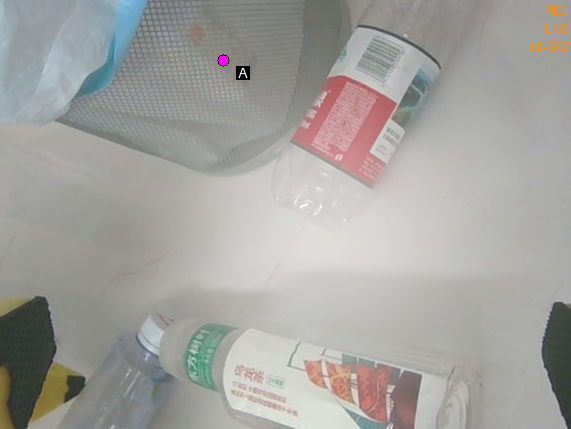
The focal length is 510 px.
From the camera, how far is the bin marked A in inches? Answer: 12.4 inches.
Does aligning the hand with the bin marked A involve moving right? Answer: No.
